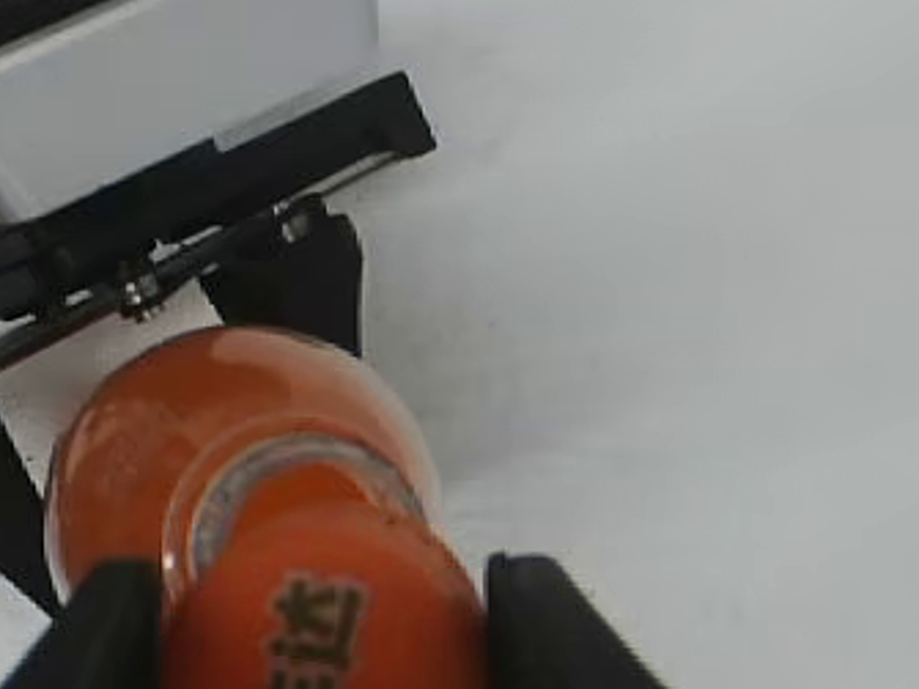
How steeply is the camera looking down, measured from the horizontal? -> around 73°
